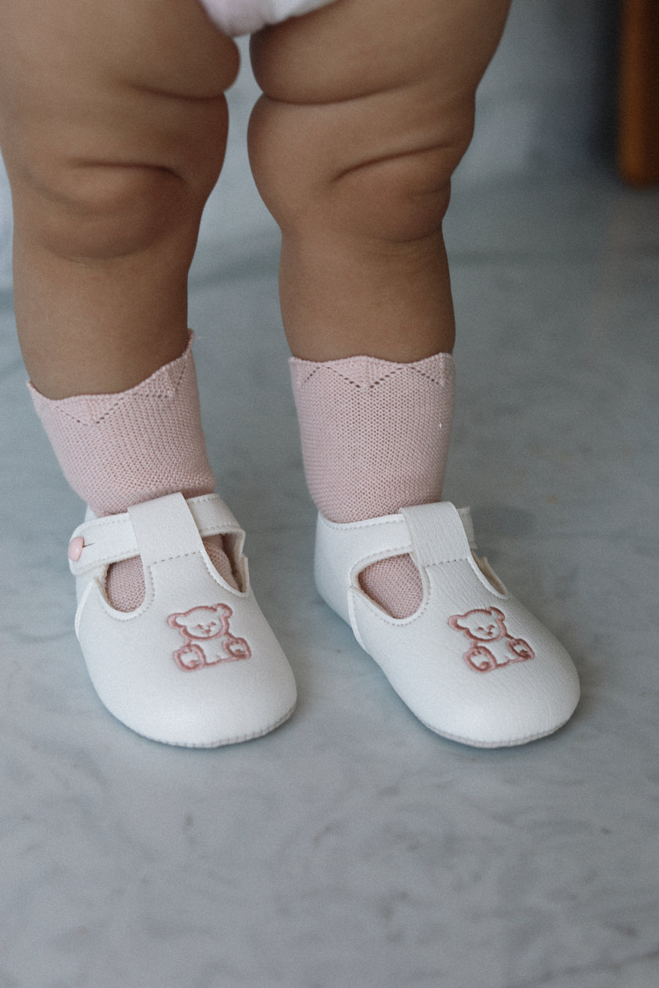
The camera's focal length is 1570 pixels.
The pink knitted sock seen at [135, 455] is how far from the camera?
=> I'd estimate 526 millimeters.
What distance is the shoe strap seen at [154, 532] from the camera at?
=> About 521 millimeters.
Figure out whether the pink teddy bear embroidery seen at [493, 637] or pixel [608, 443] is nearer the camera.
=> I'd say the pink teddy bear embroidery seen at [493, 637].
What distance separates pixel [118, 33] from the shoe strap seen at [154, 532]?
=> Straight line: 163 millimeters.
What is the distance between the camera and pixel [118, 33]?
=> It's 441 millimeters away.
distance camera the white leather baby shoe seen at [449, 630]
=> I'd say 511 millimeters.
